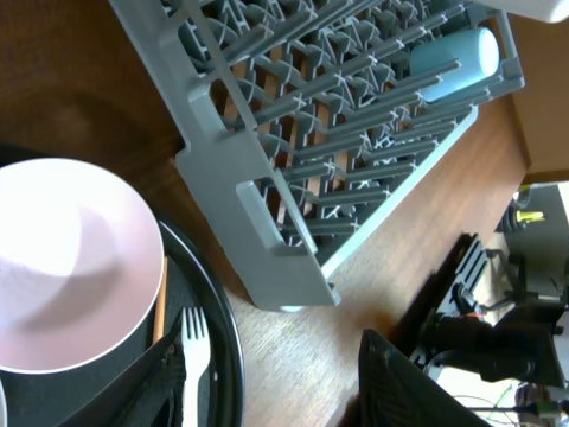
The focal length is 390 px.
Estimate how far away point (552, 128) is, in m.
0.751
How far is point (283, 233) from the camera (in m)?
0.300
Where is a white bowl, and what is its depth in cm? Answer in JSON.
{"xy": [43, 266], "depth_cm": 24.9}
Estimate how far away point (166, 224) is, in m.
0.294
